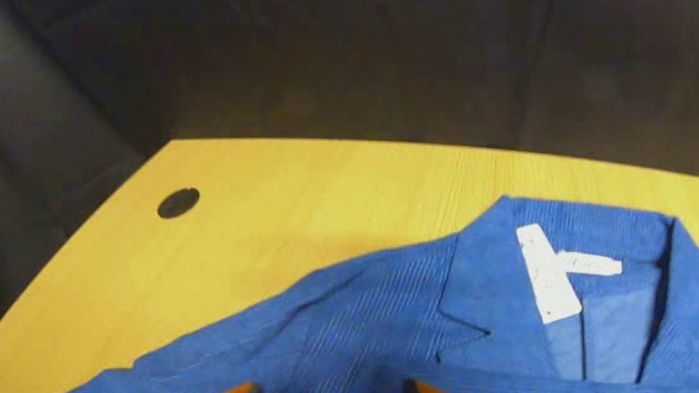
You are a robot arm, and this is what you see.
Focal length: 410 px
Input: Give me the depth of the spot at column 84, row 310. I need it in m.
Output: 0.311 m
Input: How much distance lies between the spot at column 84, row 310 and the spot at column 315, row 354, point to point (m)?
Output: 0.253 m
Input: camera to the spot at column 300, row 164 distance pls
I need it in m.
Output: 0.437 m
Input: For this photo, is the spot at column 641, row 229 or the spot at column 287, row 109 closer to the camera?
Output: the spot at column 641, row 229
Input: I'd like to know the distance between the spot at column 287, row 109 and the spot at column 627, row 321. I need it in m.
Output: 0.409 m
Input: Find the real distance, not the image one, between the spot at column 159, row 66 and the spot at column 641, row 229. I need it in m.
Output: 0.540 m
Input: If you measured from the camera, would the spot at column 627, row 321 or the spot at column 159, row 66 be closer?
Output: the spot at column 627, row 321
